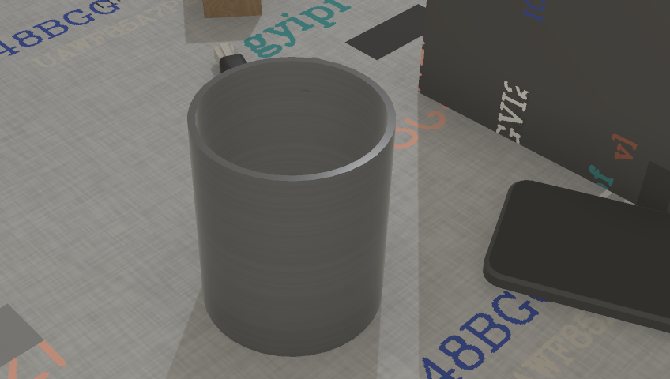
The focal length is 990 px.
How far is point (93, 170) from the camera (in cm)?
48.6
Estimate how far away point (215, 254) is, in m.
0.380
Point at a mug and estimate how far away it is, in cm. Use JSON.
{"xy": [291, 230], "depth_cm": 35.4}
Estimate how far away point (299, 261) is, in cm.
36.5
